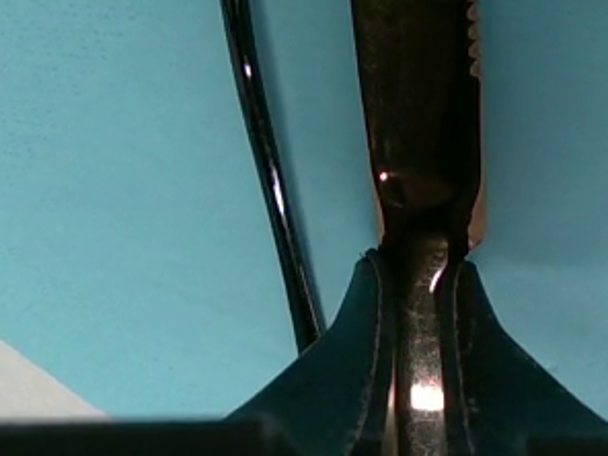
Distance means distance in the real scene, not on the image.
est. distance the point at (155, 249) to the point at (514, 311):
83 mm
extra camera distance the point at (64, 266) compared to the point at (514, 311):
48 mm
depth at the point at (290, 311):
183 mm
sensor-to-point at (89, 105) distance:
170 mm
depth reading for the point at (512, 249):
149 mm
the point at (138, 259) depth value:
195 mm
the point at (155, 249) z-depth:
190 mm
